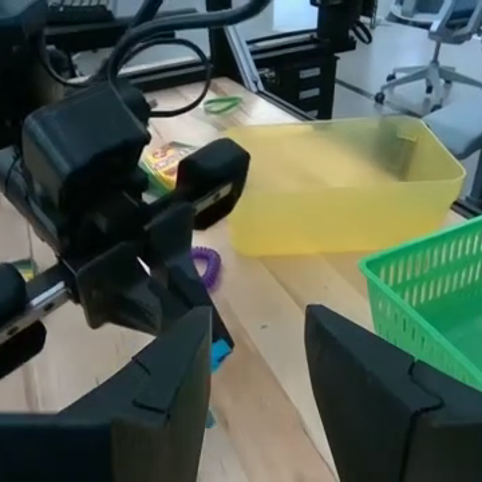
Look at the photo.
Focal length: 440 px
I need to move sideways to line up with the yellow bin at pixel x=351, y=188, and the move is 8.5 cm to the right.
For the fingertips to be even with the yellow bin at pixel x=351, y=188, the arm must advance 21.6 cm.
